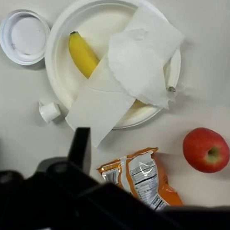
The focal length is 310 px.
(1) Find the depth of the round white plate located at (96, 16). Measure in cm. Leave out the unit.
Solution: 50.4
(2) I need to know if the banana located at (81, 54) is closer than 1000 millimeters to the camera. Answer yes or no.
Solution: yes
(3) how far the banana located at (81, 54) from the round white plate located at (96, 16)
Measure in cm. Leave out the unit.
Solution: 6.9
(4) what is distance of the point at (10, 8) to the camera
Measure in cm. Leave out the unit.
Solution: 52.8
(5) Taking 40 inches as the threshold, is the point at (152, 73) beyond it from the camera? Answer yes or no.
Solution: no
